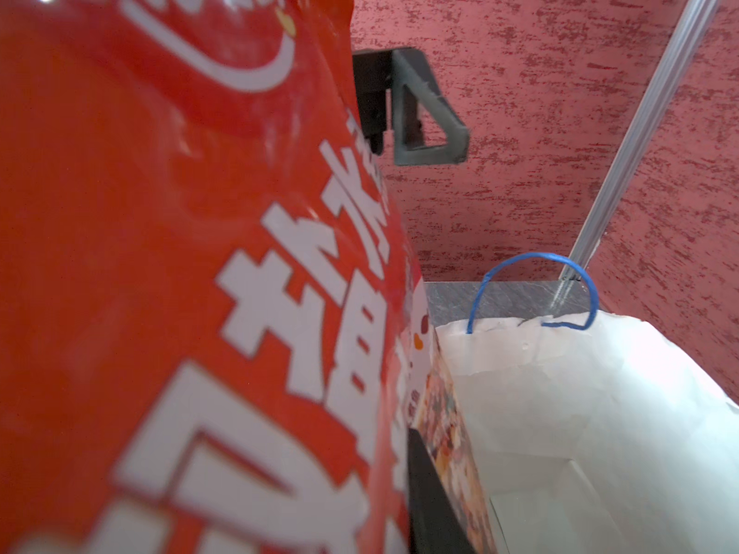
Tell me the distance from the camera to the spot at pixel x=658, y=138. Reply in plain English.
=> Judging by eye, the spot at pixel x=658, y=138 is 60.4 cm from the camera.
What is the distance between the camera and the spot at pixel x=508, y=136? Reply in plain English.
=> The depth of the spot at pixel x=508, y=136 is 62.9 cm.
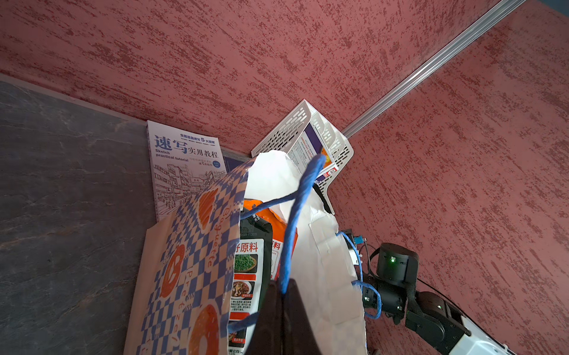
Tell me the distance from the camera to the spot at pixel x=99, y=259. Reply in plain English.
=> Judging by eye, the spot at pixel x=99, y=259 is 30.2 cm from the camera.
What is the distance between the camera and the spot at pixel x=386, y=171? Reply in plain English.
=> The depth of the spot at pixel x=386, y=171 is 78.3 cm.
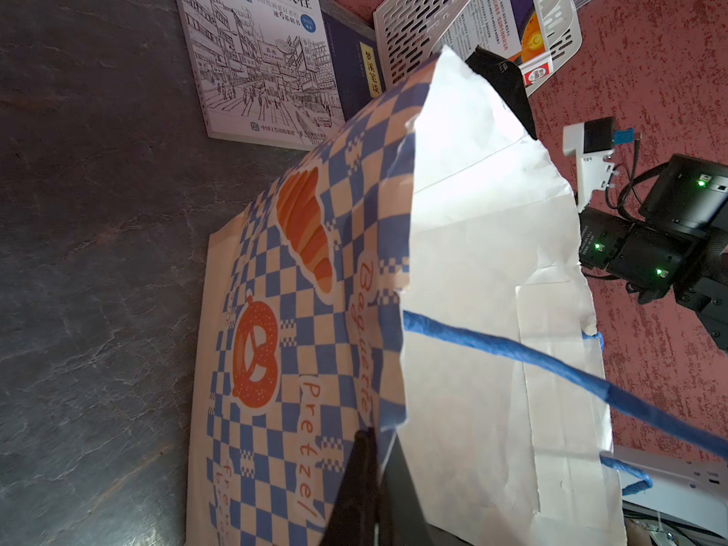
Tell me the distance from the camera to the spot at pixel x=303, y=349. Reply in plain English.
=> Judging by eye, the spot at pixel x=303, y=349 is 13.8 cm from the camera.
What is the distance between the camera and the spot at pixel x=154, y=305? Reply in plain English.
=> The depth of the spot at pixel x=154, y=305 is 26.8 cm.
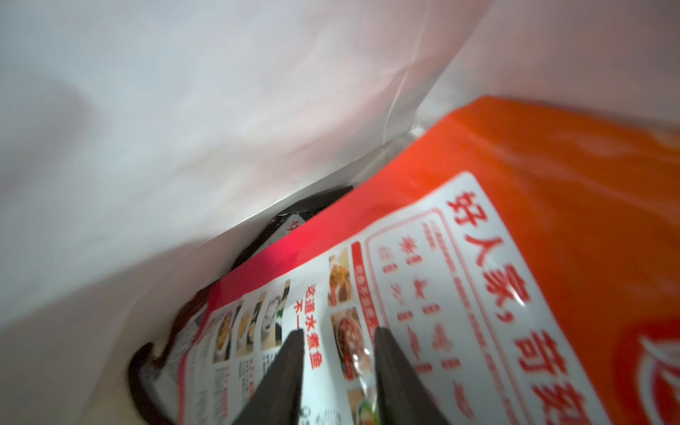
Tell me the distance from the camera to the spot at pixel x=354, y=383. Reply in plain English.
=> Judging by eye, the spot at pixel x=354, y=383 is 9.7 cm from the camera.
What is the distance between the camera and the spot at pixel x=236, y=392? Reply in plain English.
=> The depth of the spot at pixel x=236, y=392 is 12.4 cm.
